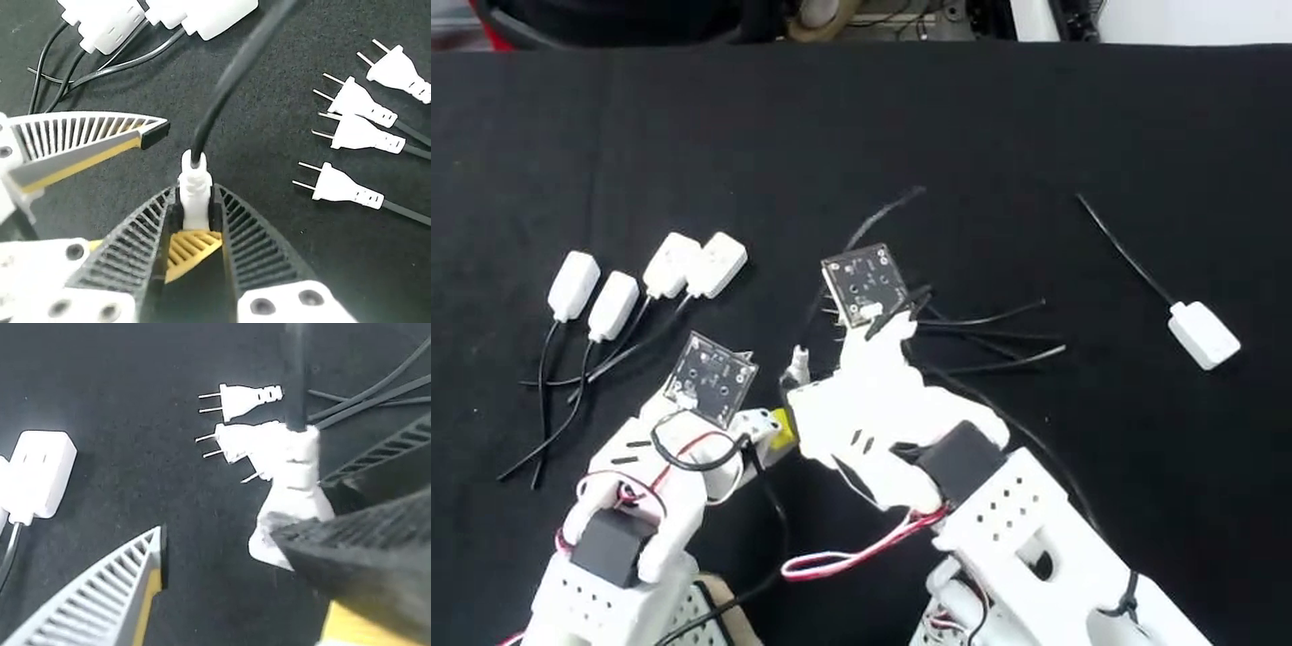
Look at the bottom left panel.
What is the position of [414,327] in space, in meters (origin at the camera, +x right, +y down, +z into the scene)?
(0.160, -0.126, 0.322)

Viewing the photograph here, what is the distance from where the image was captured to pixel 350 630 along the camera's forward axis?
0.295 feet

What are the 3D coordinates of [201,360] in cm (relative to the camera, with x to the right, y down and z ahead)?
(-1.1, -10.2, 31.9)

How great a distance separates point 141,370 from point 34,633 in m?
0.27

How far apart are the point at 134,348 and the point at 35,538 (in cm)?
18.6

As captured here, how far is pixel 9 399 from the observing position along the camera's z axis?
310 mm

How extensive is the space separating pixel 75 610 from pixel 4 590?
0.16 meters

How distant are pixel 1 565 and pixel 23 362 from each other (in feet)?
0.64

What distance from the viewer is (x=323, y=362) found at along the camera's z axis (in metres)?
0.31

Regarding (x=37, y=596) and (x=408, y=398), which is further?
(x=408, y=398)

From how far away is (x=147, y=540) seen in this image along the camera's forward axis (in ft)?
0.39

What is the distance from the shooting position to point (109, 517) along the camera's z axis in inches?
9.55

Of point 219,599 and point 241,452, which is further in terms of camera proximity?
point 241,452

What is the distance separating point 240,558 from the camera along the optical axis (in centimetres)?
22.3

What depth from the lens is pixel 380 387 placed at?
0.943ft

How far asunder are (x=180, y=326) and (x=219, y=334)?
38mm

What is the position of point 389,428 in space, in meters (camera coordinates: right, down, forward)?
(0.115, -0.037, 0.267)

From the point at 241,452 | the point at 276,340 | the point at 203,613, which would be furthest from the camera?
the point at 276,340

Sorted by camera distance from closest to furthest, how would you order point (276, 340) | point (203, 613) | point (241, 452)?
point (203, 613), point (241, 452), point (276, 340)

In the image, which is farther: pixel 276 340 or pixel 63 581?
pixel 276 340

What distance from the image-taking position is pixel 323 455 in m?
0.26

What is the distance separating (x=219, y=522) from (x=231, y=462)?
0.151 ft

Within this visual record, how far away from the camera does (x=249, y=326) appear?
0.34 meters
